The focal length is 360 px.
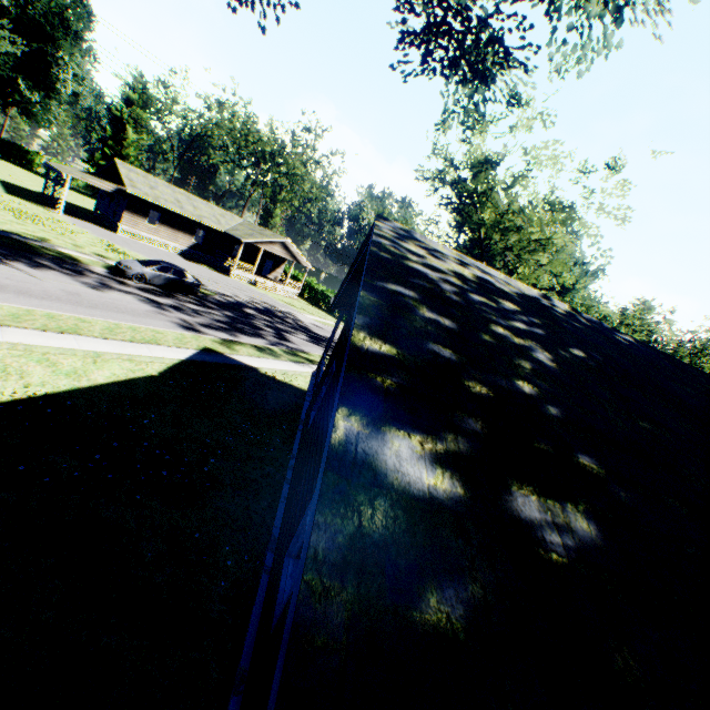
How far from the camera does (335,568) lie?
1029 mm

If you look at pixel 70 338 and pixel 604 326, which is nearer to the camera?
pixel 604 326

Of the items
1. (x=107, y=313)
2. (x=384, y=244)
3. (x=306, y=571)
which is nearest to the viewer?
(x=306, y=571)

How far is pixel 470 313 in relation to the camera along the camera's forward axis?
3.56 meters

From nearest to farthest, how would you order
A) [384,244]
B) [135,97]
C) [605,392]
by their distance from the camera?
[605,392], [384,244], [135,97]

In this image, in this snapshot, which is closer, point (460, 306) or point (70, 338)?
point (460, 306)

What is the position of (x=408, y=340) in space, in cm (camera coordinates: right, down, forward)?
(37, -10, 246)

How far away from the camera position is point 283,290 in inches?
1801

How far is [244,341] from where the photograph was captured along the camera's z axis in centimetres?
2011

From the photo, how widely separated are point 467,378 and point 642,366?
13.4 ft

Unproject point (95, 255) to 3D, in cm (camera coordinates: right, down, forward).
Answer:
(-1744, -669, 2391)

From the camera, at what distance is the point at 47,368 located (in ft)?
32.2

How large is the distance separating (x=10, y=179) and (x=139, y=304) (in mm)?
39050

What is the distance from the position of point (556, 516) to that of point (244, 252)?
4846 centimetres

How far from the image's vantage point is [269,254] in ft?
158

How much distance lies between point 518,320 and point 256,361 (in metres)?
15.0

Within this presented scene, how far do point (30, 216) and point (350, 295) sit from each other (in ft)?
98.9

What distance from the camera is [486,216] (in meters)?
25.5

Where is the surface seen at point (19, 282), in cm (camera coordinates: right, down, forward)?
(-1369, -296, 1448)

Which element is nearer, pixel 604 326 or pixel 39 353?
pixel 604 326

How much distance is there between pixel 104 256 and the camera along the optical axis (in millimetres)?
24656

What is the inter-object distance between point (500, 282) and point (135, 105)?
239 ft

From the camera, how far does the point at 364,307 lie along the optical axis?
2.59 m
